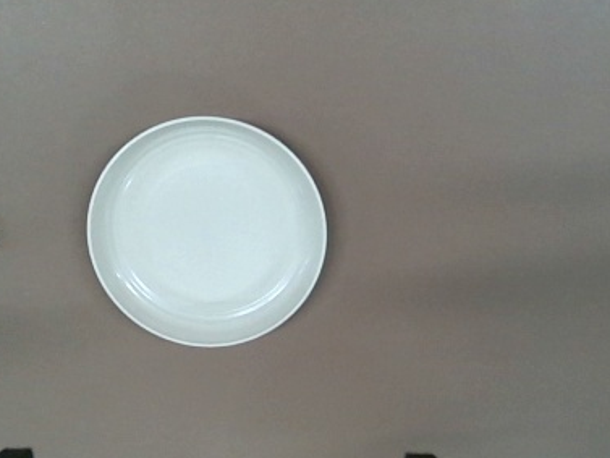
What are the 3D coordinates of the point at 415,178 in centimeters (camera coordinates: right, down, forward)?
(9.1, -4.2, 53.3)

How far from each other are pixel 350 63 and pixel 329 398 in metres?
0.302

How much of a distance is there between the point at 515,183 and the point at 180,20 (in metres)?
0.306

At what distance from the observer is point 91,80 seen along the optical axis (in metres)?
0.500

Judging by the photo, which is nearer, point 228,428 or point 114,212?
point 114,212

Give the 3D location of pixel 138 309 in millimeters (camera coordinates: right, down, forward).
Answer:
(-146, 71, 538)

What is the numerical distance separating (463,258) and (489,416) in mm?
161

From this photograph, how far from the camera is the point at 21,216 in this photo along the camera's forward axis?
1.729 ft

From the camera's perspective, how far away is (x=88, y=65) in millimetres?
497

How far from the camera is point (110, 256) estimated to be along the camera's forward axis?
1.724 ft

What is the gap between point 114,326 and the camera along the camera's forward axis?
1.829ft

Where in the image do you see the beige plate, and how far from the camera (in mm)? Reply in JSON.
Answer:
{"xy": [206, 229], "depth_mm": 533}

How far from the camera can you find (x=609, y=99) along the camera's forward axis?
523 mm

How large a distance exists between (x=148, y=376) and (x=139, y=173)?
192 millimetres

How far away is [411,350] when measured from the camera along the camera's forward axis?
57.5 centimetres

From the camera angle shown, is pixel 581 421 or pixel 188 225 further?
pixel 581 421

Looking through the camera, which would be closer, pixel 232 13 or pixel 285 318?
pixel 232 13

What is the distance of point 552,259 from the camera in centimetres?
55.7
